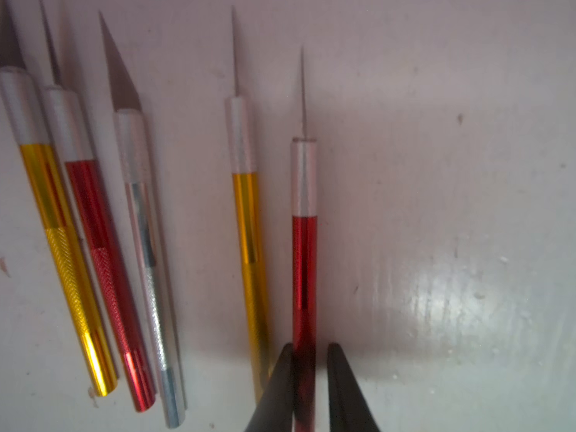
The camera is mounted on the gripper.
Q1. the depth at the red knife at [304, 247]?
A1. Somewhere near 8.1 cm.

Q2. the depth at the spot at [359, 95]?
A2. Somewhere near 7.2 cm.

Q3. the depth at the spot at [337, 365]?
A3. Somewhere near 8.0 cm.

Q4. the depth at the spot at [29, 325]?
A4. Somewhere near 11.9 cm.

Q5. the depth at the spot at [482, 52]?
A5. Somewhere near 6.3 cm.

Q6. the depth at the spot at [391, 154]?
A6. Somewhere near 7.4 cm.

